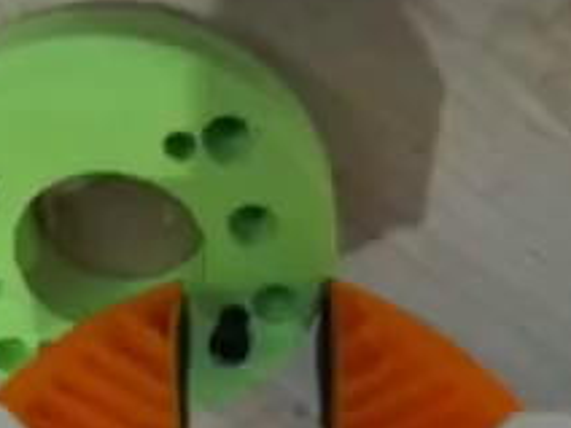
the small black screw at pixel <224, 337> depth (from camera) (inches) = 7.6
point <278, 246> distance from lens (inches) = 7.7
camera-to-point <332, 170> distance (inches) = 8.1
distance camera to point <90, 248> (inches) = 8.3
